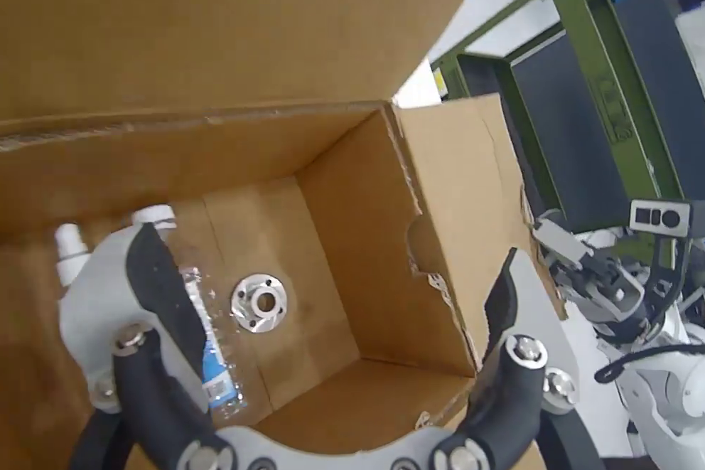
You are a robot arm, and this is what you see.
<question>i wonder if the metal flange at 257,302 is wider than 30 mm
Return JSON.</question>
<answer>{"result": true}</answer>
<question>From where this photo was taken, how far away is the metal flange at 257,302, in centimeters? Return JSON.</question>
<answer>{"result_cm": 32.8}</answer>
